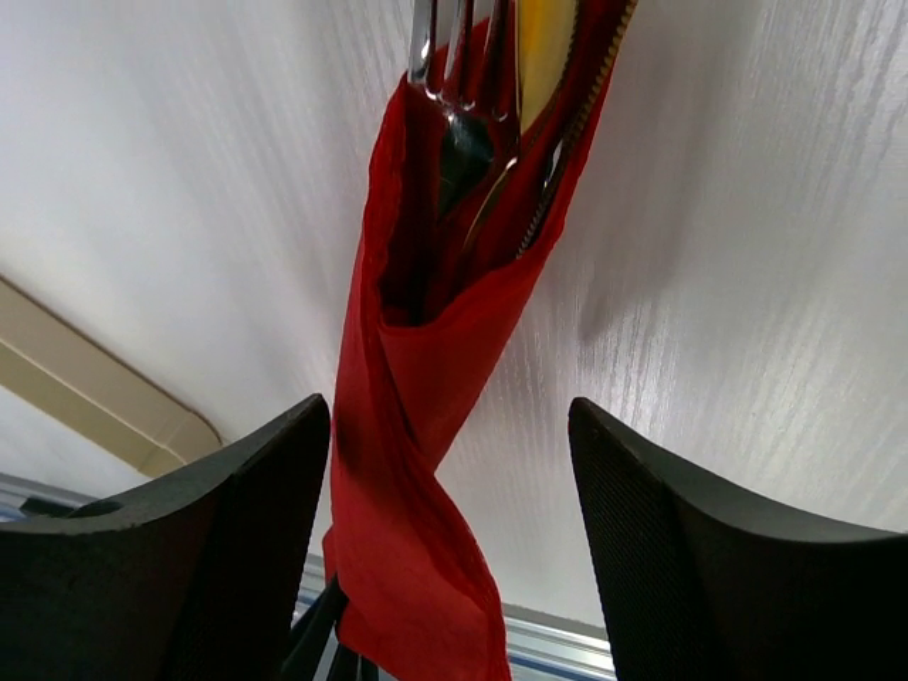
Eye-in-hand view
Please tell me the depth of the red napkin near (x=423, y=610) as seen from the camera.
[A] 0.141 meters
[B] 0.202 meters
A
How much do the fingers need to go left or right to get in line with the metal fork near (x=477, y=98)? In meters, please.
Right by 0.006 meters.
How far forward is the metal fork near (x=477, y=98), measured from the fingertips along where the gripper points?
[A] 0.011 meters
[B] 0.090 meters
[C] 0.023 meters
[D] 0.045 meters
A
